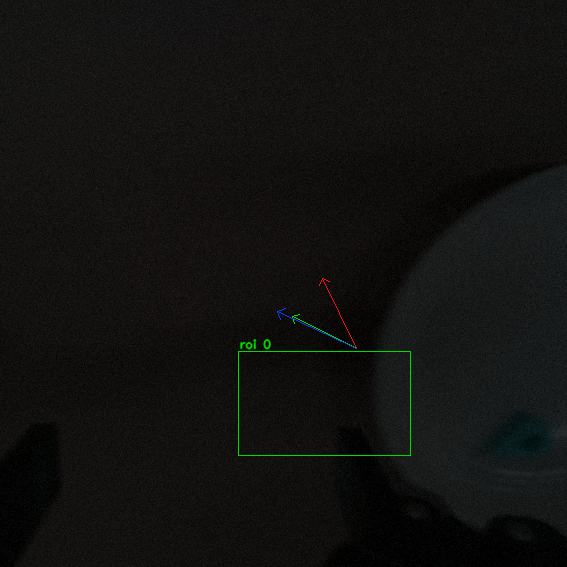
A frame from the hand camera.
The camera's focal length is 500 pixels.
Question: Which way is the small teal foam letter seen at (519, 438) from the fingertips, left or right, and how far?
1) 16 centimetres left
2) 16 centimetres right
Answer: 2) 16 centimetres right

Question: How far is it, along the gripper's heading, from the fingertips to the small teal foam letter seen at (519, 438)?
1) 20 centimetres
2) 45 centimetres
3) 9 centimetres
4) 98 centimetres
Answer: 3) 9 centimetres

